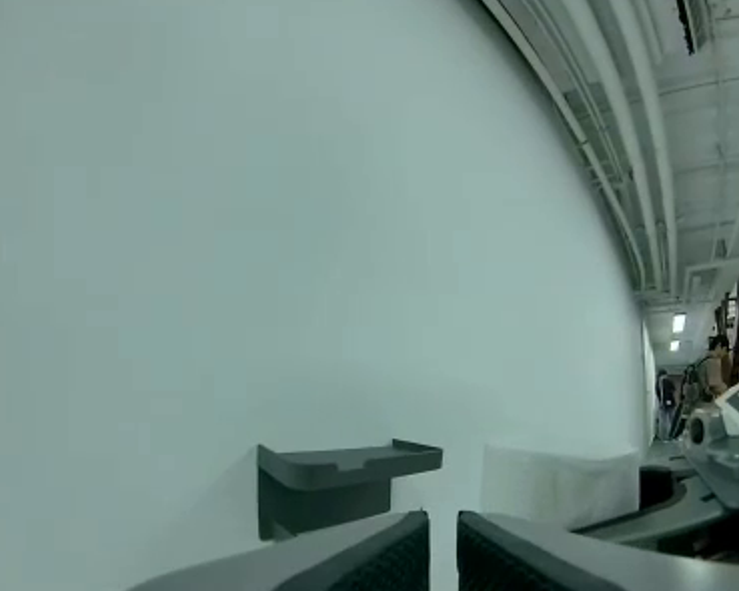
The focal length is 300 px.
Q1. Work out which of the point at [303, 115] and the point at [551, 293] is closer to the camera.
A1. In the depth comparison of the point at [303, 115] and the point at [551, 293], the closer one is the point at [303, 115].

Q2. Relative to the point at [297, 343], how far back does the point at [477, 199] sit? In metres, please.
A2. Relative to the point at [297, 343], the point at [477, 199] is further back by 0.301 metres.

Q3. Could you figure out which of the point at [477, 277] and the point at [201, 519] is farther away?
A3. Comparing how far the point at [477, 277] and the point at [201, 519] are from the camera, the farther is the point at [477, 277].

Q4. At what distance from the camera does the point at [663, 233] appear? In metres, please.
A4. The point at [663, 233] is at a depth of 1.896 metres.

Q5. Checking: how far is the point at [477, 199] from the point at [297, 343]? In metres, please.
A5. The vector from the point at [477, 199] to the point at [297, 343] has a length of 0.498 metres.

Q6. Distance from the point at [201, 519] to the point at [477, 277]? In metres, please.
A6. The direct distance between the point at [477, 277] and the point at [201, 519] works out to 0.552 metres.

